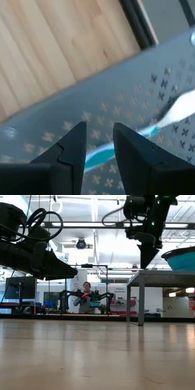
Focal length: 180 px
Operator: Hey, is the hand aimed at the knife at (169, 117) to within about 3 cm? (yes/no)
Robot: no
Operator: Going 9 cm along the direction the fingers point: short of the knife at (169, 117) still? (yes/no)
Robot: no
